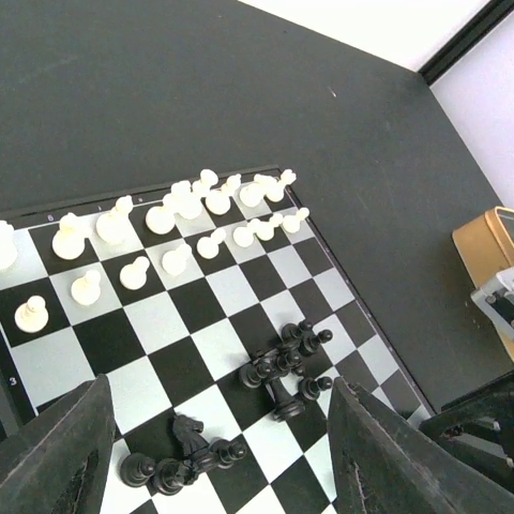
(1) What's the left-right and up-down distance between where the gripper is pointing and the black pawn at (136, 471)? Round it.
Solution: 4 centimetres left, 10 centimetres down
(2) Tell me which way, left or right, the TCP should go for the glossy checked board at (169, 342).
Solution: left
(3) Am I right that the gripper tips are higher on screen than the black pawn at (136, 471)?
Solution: yes
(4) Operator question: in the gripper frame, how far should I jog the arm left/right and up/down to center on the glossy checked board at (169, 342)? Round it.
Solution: 3 centimetres left, 8 centimetres down
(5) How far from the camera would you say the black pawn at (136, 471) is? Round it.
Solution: 20 centimetres
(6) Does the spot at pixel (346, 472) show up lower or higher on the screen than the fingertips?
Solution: lower
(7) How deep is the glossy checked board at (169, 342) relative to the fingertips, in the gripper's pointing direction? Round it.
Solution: 13 centimetres
